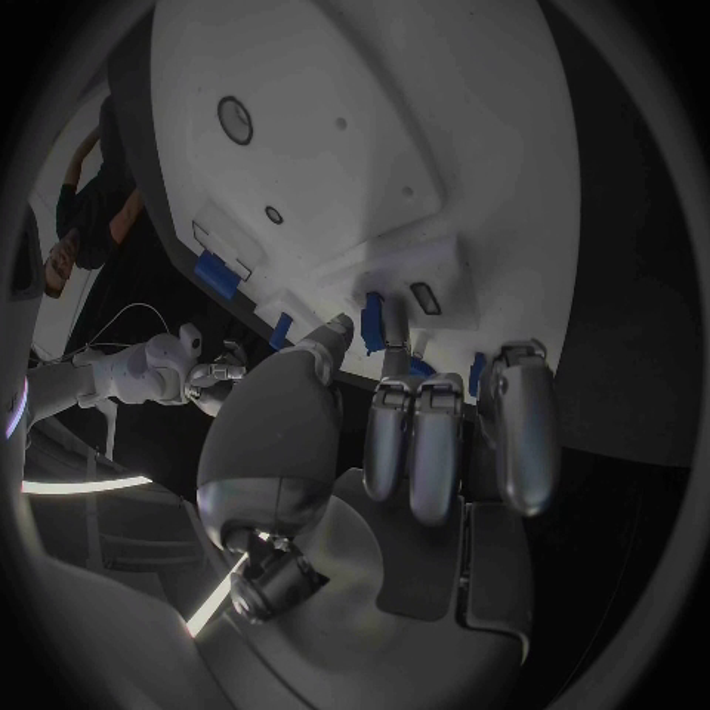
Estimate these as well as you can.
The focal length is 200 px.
Is the small peg at column 372, row 320 at a shallower depth than the point at column 474, row 292? Reply YES or NO.
NO
Find the distance between the point at column 515, row 250 and the point at column 262, row 153.
roughly 0.117 meters
Between the small peg at column 372, row 320 and the point at column 423, row 153, how far is it?
roughly 0.083 meters
Estimate how far the point at column 380, row 185 lies from the point at column 215, row 221 in the physical scene.
roughly 0.150 meters
Looking at this photo, is the point at column 215, row 221 or the point at column 290, row 176 farther from where the picture was taken?
the point at column 215, row 221
Would you say the point at column 423, row 153 lies more than 0.02 meters from where the camera is? Reply YES or NO.
YES
